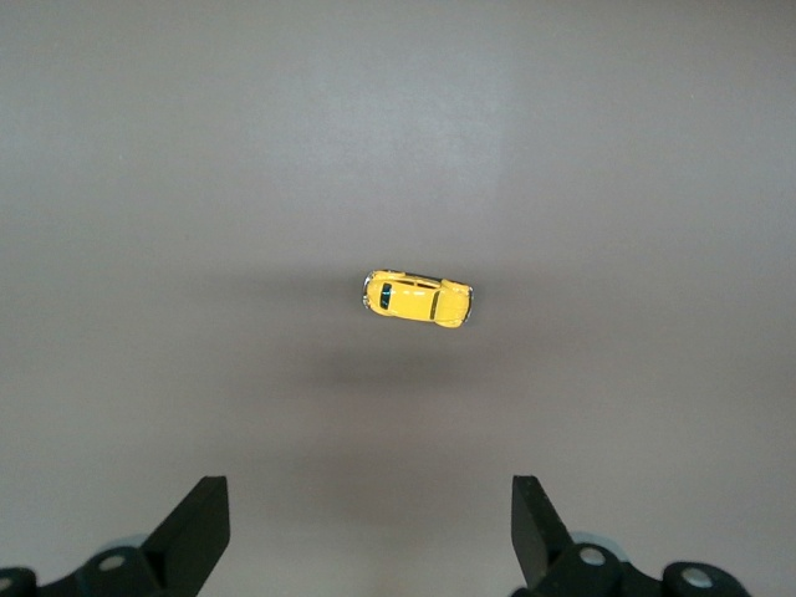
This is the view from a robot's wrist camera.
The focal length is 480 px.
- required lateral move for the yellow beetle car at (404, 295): right
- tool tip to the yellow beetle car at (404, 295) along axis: 32.1cm
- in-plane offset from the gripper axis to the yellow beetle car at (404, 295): 1.3cm to the right, 4.3cm up
